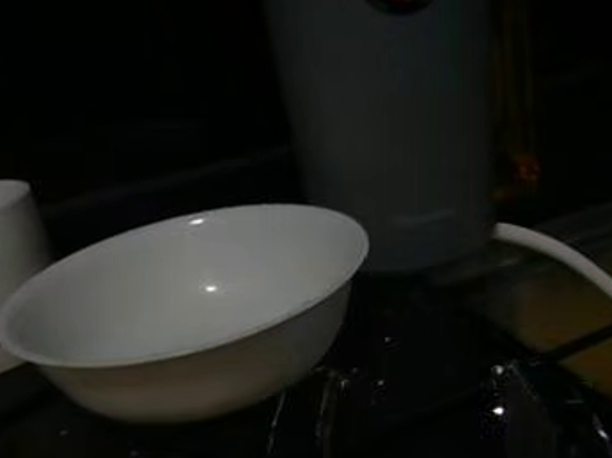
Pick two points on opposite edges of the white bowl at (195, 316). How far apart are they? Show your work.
Actual size: about 12.3 cm
Edges: (35, 364), (360, 267)
Apparent size = sqrt((360 - 35)^2 + (364 - 267)^2) = 339 px
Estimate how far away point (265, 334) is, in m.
0.253
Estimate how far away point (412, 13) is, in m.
0.331
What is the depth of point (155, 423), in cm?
27.4
